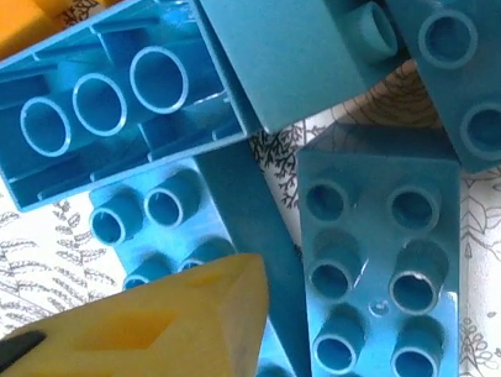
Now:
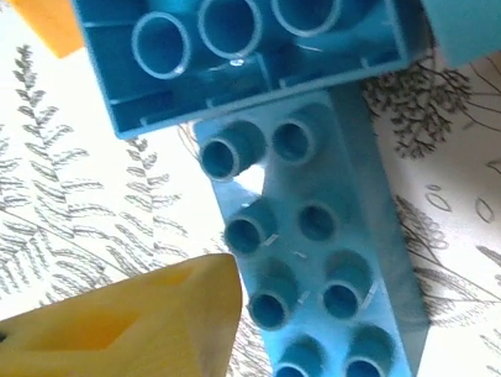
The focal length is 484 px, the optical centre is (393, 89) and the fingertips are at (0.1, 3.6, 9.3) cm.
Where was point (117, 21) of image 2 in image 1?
[12, 103]
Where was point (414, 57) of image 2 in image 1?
[253, 130]
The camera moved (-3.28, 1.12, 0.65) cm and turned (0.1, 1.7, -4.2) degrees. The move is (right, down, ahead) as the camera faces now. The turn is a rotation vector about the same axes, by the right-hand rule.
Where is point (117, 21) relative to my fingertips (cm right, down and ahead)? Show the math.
Match in image 1: (12, 103)
Lens distortion: small
Without the rotation = (12, 103) rotated by (-0.1, -1.7, 4.2) degrees = (-12, 75)
Parallax in x = -12 - 117 = -129 px
Pixels from centre = -12 - 393 = -405 px
Depth = (focal length · move right - pixels from centre · move ahead) / parallax = (484 · (-3.28) - (-405) · 0.65) / (-129) = (-1587.52 - (-263.25)) / (-129) = -1324.27 / (-129) = 10.3 cm
Right of the camera = (x - centre x) · depth / focal length = (117 - 393) · 10.3 / 484 = -5.9 cm
Down from the camera = (y - centre y) · depth / focal length = (21 - 89) · 10.3 / 484 = -1.4 cm
From the fingertips = (right, down, depth) - fingertips = (-5.9, -1.4, 10.3) - (0.1, 3.6, 9.3) = (-6.0, -5.0, 1.0) cm
Between the fingers? no
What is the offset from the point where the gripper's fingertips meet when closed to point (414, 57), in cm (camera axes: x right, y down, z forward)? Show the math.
Match in image 1: (253, 130)
Lens distortion: small
Without the rotation = (253, 130) rotated by (-0.1, -1.7, 4.2) degrees = (235, 120)
Parallax in x = 235 - 414 = -179 px
Pixels from centre = 235 - 393 = -158 px
Depth = (focal length · move right - pixels from centre · move ahead) / parallax = (484 · (-3.28) - (-158) · 0.65) / (-179) = (-1587.52 - (-102.7)) / (-179) = -1484.82 / (-179) = 8.3 cm
Right of the camera = (x - centre x) · depth / focal length = (414 - 393) · 8.3 / 484 = 0.4 cm
Down from the camera = (y - centre y) · depth / focal length = (57 - 89) · 8.3 / 484 = -0.5 cm
From the fingertips = (right, down, depth) - fingertips = (0.4, -0.5, 8.3) - (0.1, 3.6, 9.3) = (0.3, -4.1, -1.0) cm
Between the fingers? no
